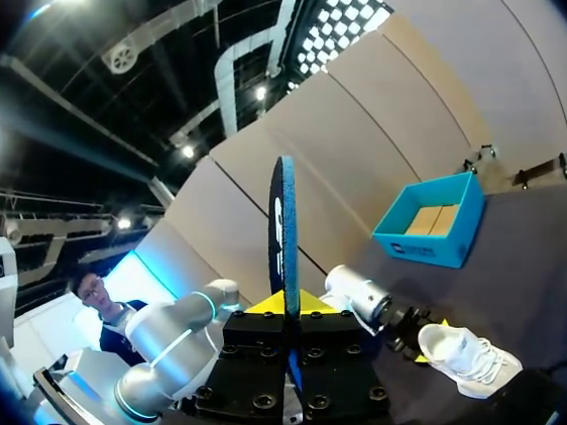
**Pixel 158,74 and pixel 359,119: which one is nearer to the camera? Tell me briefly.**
Pixel 359,119, by the look of it.

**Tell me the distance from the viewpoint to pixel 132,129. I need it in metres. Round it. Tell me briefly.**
About 4.0 meters from the camera.

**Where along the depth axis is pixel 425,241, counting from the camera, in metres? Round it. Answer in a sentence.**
The depth is 0.5 meters.

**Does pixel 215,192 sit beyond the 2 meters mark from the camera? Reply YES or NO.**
NO

